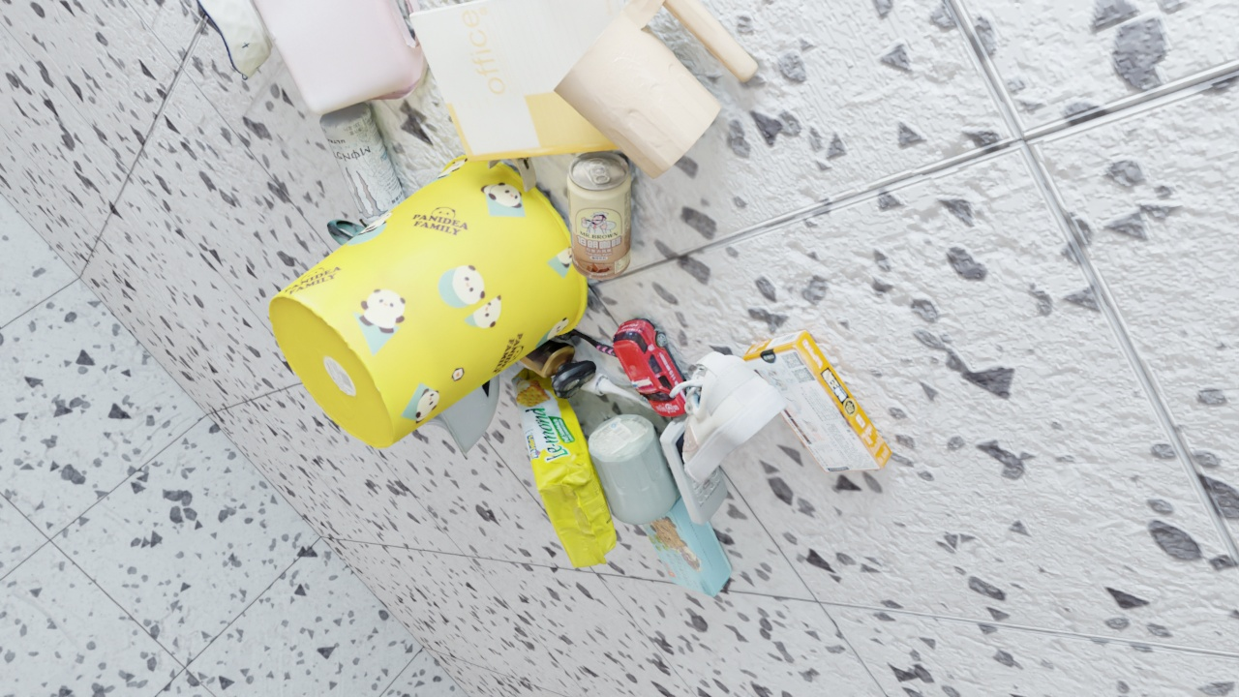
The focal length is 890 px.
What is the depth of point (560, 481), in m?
1.069
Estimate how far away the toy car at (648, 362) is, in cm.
95.6
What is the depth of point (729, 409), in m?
0.844
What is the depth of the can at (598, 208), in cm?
83.4
